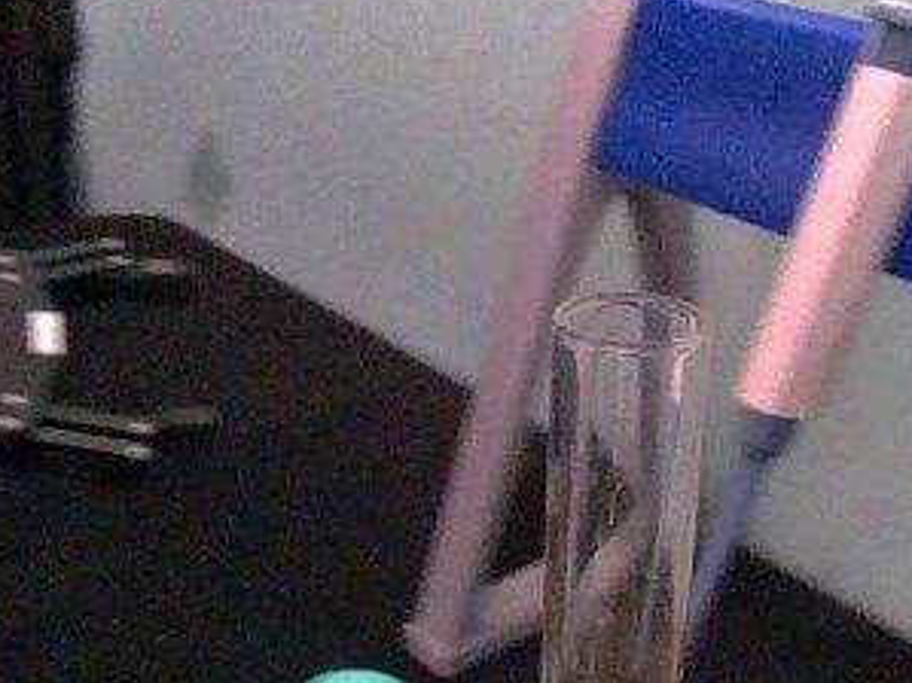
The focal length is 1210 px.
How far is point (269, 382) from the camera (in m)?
0.69
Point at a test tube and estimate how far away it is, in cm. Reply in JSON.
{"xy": [629, 355], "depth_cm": 11.7}
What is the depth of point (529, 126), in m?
0.63
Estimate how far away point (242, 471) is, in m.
0.60
